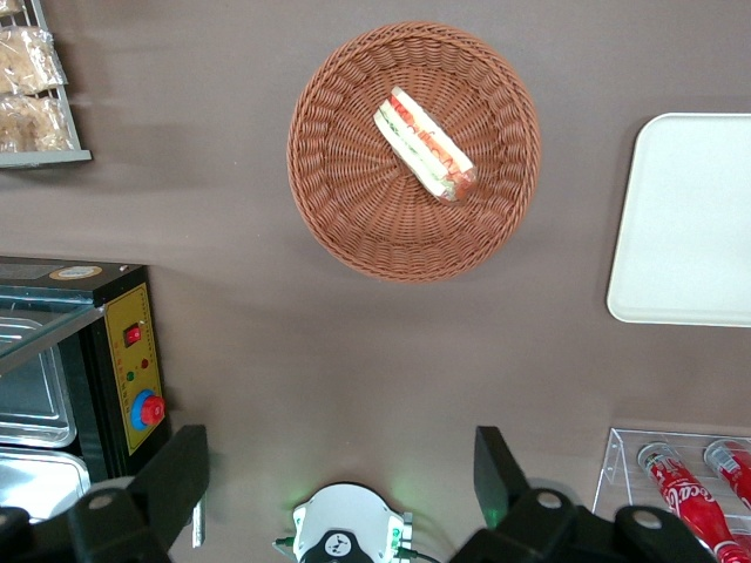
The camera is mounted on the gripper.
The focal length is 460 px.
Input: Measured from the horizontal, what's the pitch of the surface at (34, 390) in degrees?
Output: 8 deg.
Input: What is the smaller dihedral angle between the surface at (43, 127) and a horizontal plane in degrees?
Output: 14 deg.
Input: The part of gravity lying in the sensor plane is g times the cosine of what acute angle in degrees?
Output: 71 deg.
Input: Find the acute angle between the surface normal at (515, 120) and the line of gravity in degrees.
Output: 63 deg.
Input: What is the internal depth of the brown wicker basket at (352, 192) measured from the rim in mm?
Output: 42 millimeters.
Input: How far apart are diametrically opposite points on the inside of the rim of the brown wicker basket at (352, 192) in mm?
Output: 275 millimeters.
